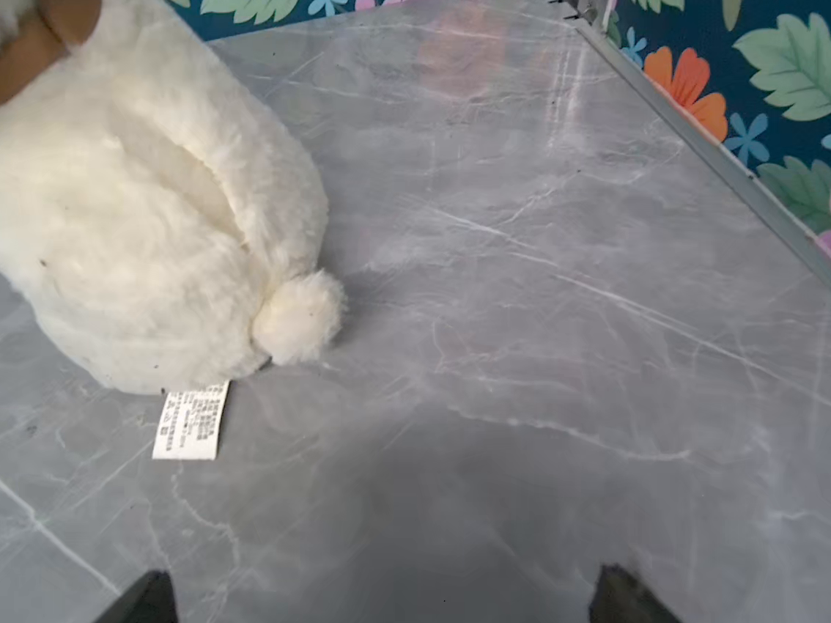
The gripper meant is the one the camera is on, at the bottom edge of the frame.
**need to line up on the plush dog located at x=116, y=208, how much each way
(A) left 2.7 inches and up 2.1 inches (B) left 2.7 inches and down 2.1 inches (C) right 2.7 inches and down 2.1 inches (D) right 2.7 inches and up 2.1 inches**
(A)

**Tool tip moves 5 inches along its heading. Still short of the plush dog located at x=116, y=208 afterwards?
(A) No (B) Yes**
(A)

